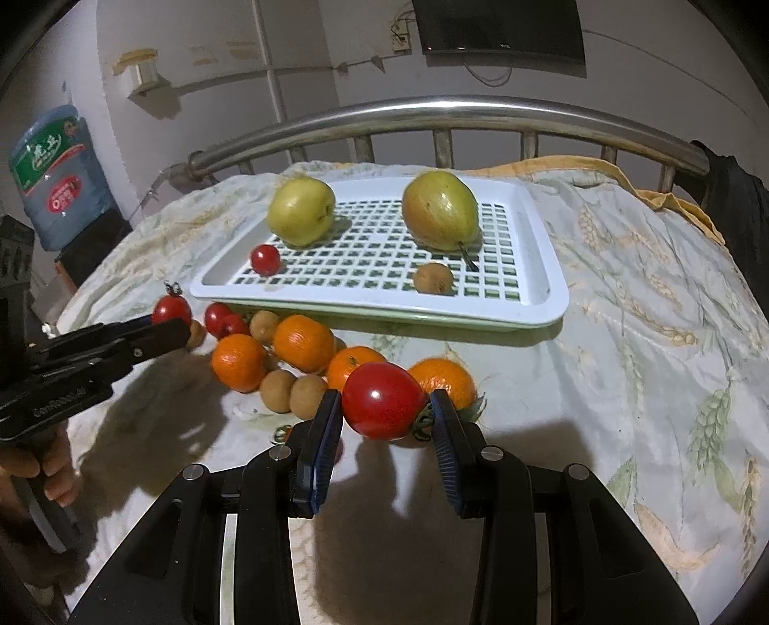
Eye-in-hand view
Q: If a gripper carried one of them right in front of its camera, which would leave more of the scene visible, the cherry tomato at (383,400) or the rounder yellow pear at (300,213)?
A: The cherry tomato.
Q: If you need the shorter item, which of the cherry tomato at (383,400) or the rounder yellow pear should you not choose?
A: The rounder yellow pear.
